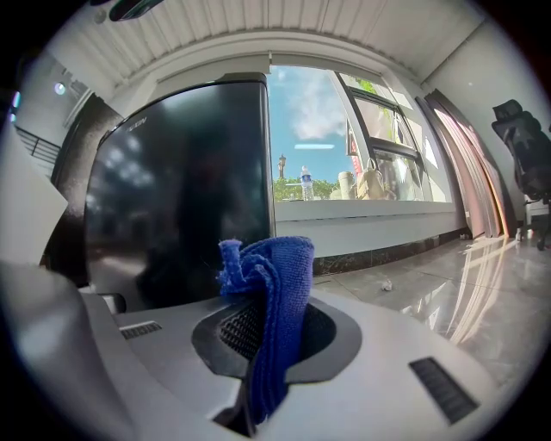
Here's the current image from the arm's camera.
In this photo, of point [337, 282] and the low sill at [369, 212], the one closer to the camera is point [337, 282].
In this photo, of point [341, 184] and point [380, 293], the one closer to the camera is point [380, 293].
In this photo, of point [325, 163] and point [369, 188], the one closer to the camera is point [369, 188].
The estimated distance from point [337, 282] to the low sill at [369, 212] is 17.1 inches.
Point [322, 222] lies at roughly 25.7 inches from the camera.
Point [368, 210] lies at roughly 25.9 inches from the camera.
Point [322, 222] and point [380, 293] sit about 16.2 inches from each other.
